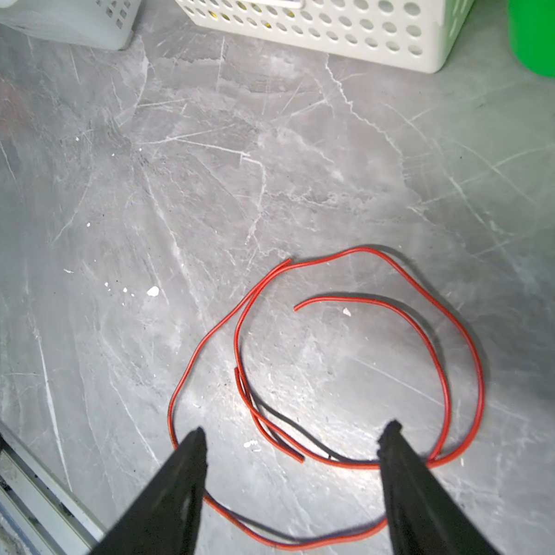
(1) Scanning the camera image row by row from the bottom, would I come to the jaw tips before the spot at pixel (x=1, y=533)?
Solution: no
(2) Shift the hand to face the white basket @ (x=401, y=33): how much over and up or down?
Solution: 0.067 m to the right / 0.123 m up
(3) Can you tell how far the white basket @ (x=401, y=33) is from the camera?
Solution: approx. 0.184 m
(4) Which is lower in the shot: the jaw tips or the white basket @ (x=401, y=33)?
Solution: the jaw tips
